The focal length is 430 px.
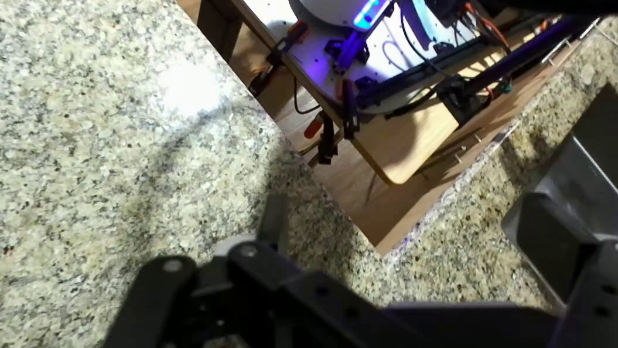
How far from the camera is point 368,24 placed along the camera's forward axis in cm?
61.7

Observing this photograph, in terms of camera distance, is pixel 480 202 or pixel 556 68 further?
pixel 556 68

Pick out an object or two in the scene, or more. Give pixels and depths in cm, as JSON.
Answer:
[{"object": "metal sink", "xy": [610, 192], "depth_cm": 72.7}]

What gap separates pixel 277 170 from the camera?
51.4cm

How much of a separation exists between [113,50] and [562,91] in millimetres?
707

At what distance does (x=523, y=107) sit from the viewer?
0.69 metres

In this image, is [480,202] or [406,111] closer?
[480,202]

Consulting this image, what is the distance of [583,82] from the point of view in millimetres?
768

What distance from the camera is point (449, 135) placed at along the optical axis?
0.69m

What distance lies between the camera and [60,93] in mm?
451

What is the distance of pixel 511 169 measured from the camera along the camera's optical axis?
2.072 ft

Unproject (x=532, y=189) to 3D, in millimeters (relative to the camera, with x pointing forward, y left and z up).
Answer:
(639, -339, -23)

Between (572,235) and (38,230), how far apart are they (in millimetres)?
436

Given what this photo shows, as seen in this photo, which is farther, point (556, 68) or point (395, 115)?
point (556, 68)

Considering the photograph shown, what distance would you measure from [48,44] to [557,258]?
0.51m

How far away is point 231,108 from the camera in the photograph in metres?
0.52

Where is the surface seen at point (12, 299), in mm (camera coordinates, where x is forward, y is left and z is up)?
(387, 259, -109)

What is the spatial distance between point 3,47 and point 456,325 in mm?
511
